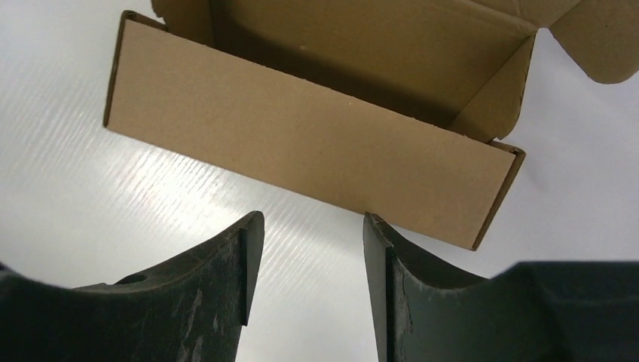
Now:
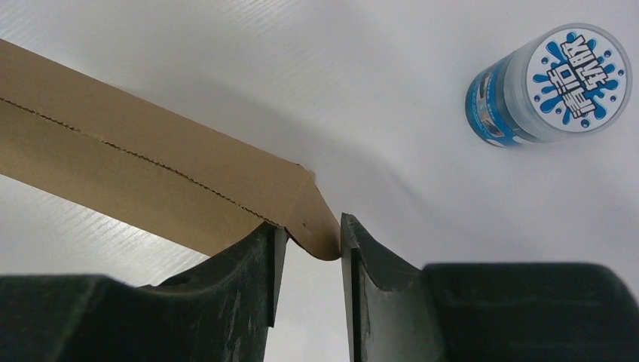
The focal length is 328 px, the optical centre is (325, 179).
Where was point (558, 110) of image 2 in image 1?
out of view
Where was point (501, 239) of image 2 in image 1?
out of view
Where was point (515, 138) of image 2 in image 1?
out of view
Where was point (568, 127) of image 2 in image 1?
out of view
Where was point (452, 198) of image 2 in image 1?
out of view
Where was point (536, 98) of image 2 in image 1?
out of view
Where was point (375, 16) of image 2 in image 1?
out of view
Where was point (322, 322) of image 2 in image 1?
[562, 105]
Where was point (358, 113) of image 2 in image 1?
out of view
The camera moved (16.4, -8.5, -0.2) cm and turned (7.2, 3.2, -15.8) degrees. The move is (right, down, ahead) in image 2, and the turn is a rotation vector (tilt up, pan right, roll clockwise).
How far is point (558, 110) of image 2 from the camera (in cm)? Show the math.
Same point in image 1: out of view, so can't triangulate
Depth by eye ≈ 17.7 cm
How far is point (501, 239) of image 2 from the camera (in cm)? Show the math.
Same point in image 1: out of view, so can't triangulate
Depth by eye ≈ 25.2 cm
